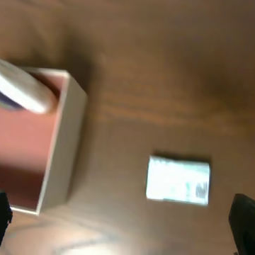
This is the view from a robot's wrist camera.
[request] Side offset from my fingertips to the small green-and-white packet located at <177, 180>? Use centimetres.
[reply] 8.7 cm right
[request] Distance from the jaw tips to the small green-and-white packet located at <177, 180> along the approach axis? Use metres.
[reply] roughly 0.194 m
